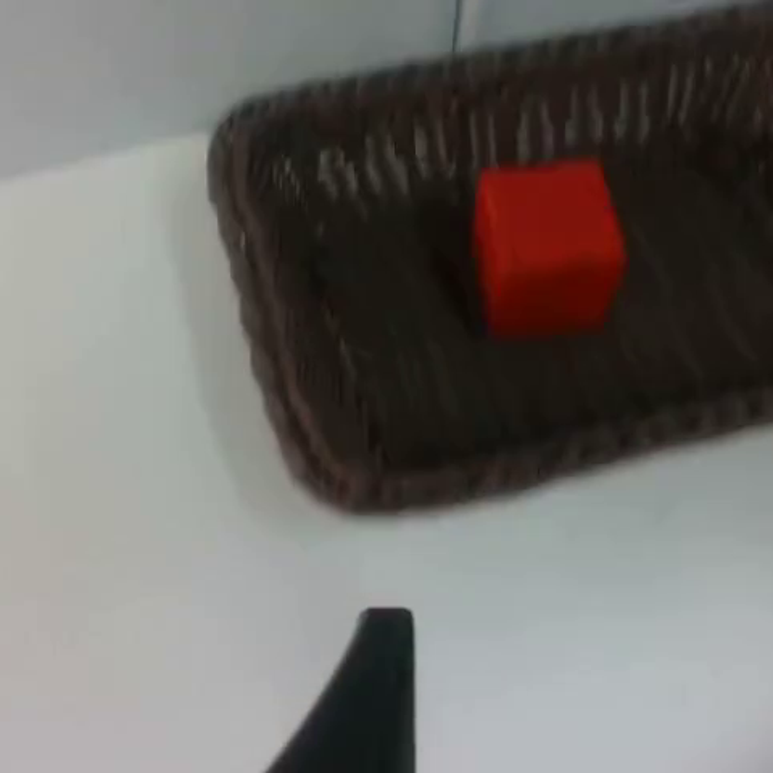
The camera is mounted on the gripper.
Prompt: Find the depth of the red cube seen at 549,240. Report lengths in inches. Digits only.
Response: 14.9

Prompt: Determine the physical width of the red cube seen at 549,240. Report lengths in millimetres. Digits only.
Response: 57

